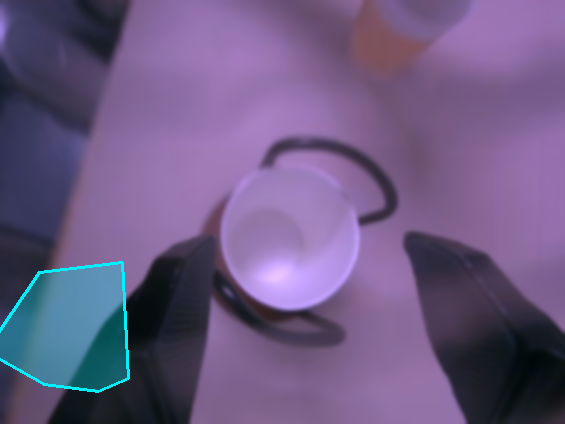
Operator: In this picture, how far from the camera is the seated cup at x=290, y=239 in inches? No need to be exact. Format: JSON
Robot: {"value_in": 11}
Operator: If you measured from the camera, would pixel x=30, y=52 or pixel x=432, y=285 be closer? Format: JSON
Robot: {"value": "pixel x=432, y=285"}
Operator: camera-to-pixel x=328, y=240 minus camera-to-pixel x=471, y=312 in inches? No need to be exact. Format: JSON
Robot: {"value_in": 7}
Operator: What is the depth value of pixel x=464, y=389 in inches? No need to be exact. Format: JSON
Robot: {"value_in": 3}
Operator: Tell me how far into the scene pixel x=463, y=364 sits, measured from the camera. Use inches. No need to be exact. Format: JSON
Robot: {"value_in": 3}
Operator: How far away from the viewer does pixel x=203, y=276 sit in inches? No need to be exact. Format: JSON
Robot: {"value_in": 3}
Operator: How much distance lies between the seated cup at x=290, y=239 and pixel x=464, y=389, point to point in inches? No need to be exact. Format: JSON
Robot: {"value_in": 8}
